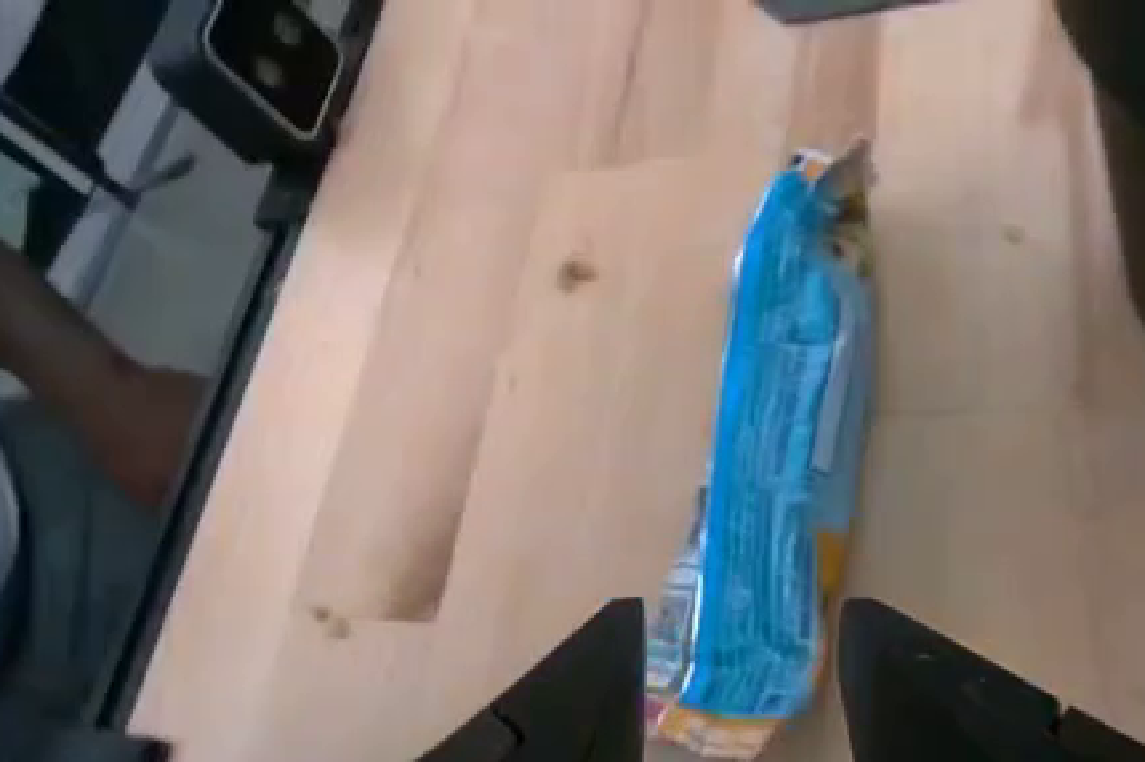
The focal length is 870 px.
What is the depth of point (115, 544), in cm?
61.4
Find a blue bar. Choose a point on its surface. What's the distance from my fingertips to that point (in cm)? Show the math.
Where the fingertips would meet: pixel (746, 631), depth ≈ 10.9 cm
Blue bar: pixel (773, 446), depth ≈ 16.2 cm
Ahead = object depth - fingertip depth = 16.2 - 10.9 = 5.3 cm
Right of the fingertips ≈ 1.0 cm
Down from the fingertips ≈ -2.6 cm
Distance = √(ahead² + right² + down²) = √(5.3² + 1.0² + (-2.6)²) = 6.0 cm
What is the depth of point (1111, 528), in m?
0.16
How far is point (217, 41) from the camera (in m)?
0.26
